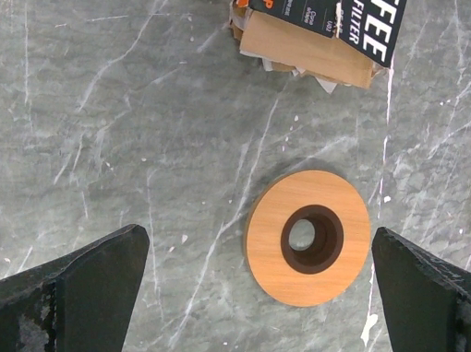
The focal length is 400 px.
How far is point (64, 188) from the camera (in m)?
0.294
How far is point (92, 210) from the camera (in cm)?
30.2
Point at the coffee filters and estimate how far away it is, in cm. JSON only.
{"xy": [299, 51], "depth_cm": 30.9}
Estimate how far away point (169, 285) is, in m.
0.329
